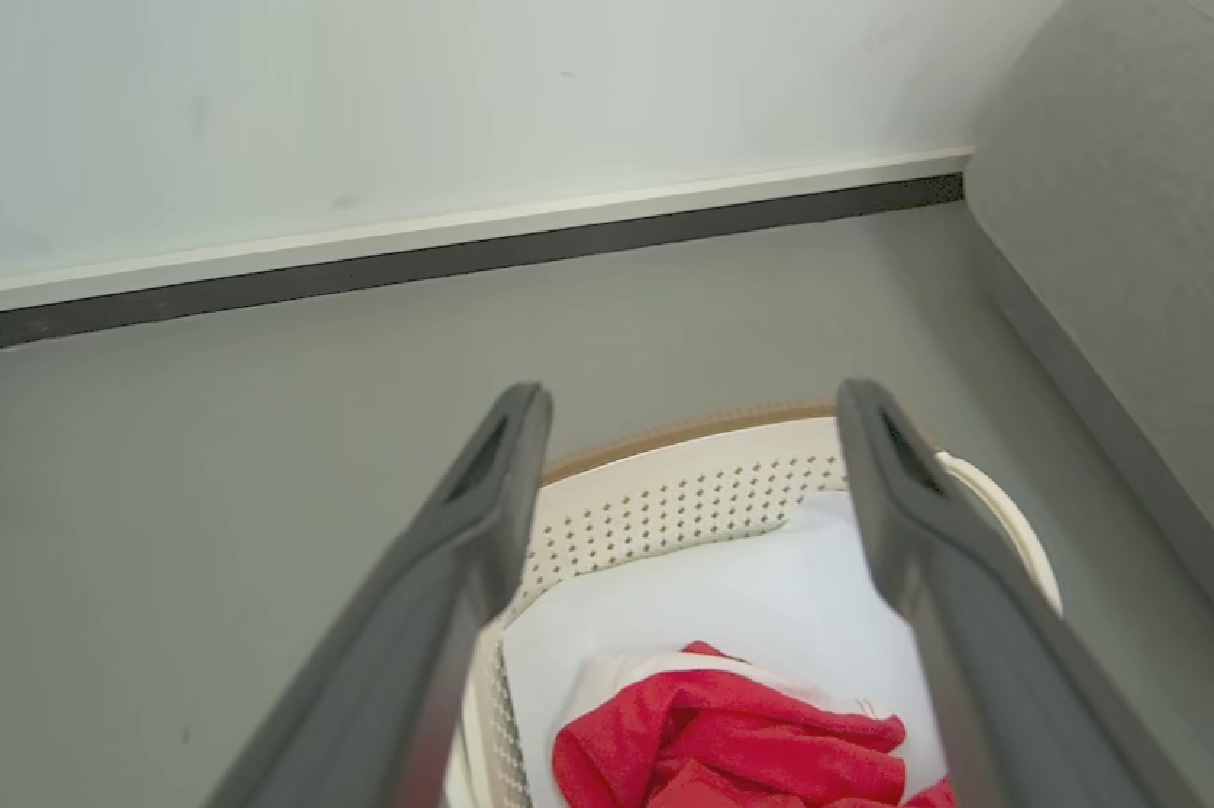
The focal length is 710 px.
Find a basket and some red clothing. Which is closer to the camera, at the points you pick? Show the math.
Basket: pixel (698, 484), depth: about 45.6 cm
Red clothing: pixel (706, 755), depth: about 35.2 cm
Compare the depths: 35.2 < 45.6
Closer to the camera: red clothing
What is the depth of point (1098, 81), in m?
0.485
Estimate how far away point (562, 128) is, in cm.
62.1
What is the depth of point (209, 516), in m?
0.532
